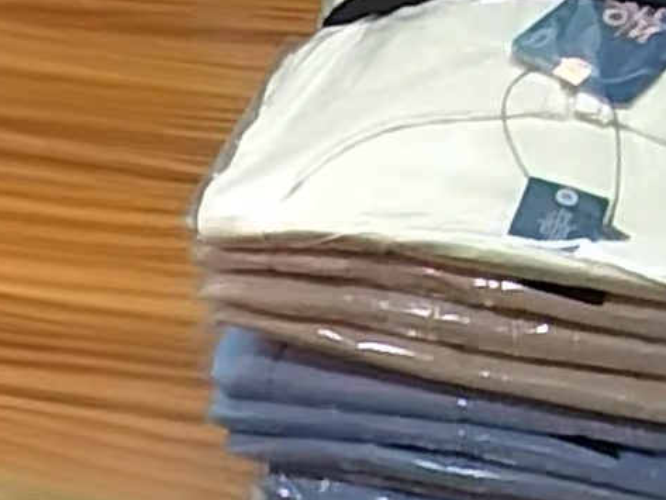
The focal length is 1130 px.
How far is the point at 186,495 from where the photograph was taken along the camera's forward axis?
1.624 ft

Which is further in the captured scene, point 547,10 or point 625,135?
point 547,10

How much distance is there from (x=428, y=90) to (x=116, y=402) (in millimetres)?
239

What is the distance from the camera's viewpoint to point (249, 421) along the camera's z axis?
0.410 m

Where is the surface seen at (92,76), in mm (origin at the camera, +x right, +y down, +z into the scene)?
(-146, -106, 690)

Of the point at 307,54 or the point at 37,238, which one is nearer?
the point at 307,54

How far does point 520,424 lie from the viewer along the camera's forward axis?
1.227 feet

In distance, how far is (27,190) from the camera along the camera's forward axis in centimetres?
62.2

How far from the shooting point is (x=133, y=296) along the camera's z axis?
22.43 inches

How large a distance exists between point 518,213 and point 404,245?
1.41 inches

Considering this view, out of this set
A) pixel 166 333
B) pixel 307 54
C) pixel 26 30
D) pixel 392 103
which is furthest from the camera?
pixel 26 30

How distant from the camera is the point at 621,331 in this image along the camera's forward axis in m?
0.333

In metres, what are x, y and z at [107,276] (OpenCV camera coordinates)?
(-0.114, 0.013, 0.580)

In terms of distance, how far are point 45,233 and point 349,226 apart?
0.313 metres

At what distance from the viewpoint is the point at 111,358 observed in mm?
546

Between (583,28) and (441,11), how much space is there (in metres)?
0.053

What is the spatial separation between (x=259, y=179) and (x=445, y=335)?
2.99 inches

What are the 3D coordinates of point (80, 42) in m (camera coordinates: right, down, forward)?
(-0.158, -0.130, 0.711)

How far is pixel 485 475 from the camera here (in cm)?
39.7

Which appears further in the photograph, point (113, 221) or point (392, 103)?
point (113, 221)

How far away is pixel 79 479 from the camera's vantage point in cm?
50.4

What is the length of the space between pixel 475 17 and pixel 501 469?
158mm

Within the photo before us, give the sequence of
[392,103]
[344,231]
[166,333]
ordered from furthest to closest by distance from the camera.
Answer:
[166,333]
[392,103]
[344,231]
